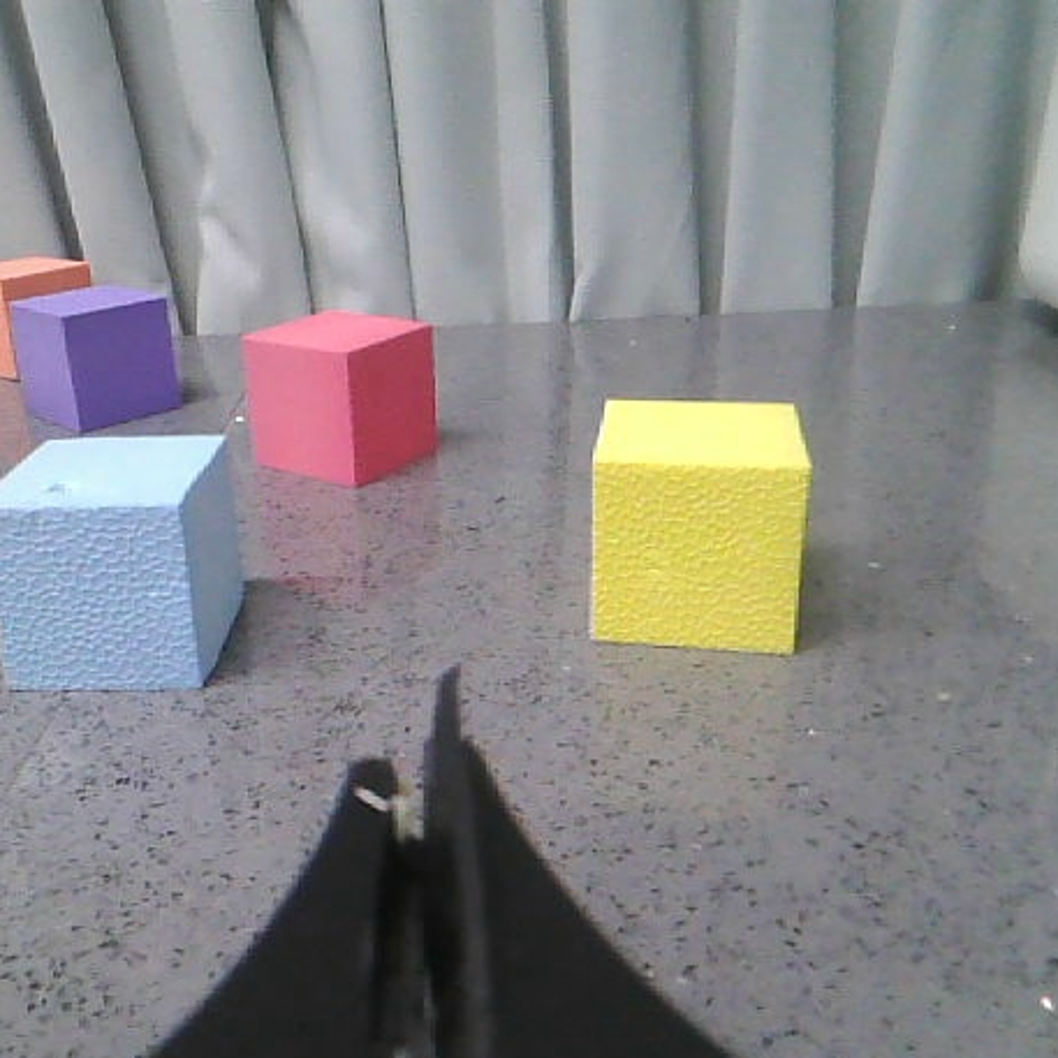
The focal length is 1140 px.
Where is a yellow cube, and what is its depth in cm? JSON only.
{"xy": [698, 526], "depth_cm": 33.0}
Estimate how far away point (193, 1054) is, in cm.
6.7
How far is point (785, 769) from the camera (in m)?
0.287
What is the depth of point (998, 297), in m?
0.753
